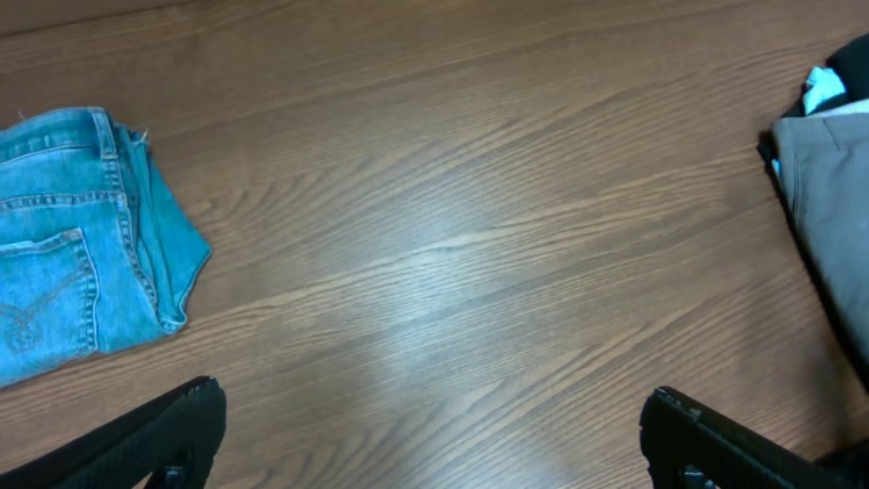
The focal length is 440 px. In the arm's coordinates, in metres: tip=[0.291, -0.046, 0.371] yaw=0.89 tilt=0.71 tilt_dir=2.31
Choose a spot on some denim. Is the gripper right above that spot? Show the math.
Denim: at (103, 249)
Spot straight below the gripper: (385, 365)
Offset right in the picture ≈ -0.265 m
Offset up in the picture ≈ 0.102 m
Picture right, in the arm's axes = (cos(yaw), sin(yaw)) = (cos(0.89), sin(0.89)) = (0.629, 0.777)
Picture up, in the arm's axes = (-sin(yaw), cos(yaw)) = (-0.777, 0.629)
Move = offset right × picture right + offset up × picture up = -0.265 × (0.629, 0.777) + 0.102 × (-0.777, 0.629) = (-0.246, -0.142) m
New position = tip + move = (0.291, -0.046) + (-0.246, -0.142) = (0.045, -0.188) m
Length of the move = √((-0.246)² + (-0.142)²) = 0.284 m
Lined up (within 0.02 m)? 0.284 ≥ 0.02, so no
